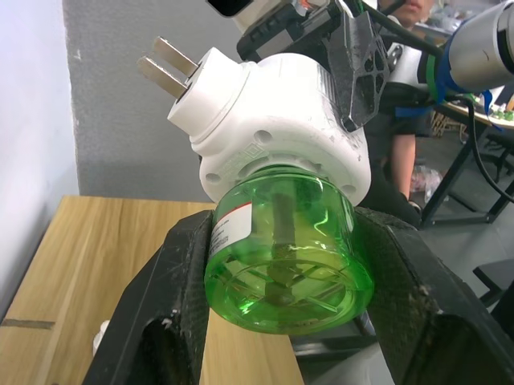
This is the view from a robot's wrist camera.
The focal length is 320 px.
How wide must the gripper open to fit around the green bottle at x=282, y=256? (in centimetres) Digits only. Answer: 3.7
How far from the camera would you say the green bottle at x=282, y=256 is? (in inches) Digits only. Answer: 2.7
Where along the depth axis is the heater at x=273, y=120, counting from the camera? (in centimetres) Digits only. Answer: 9.0
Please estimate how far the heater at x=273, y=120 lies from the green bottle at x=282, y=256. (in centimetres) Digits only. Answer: 4.1
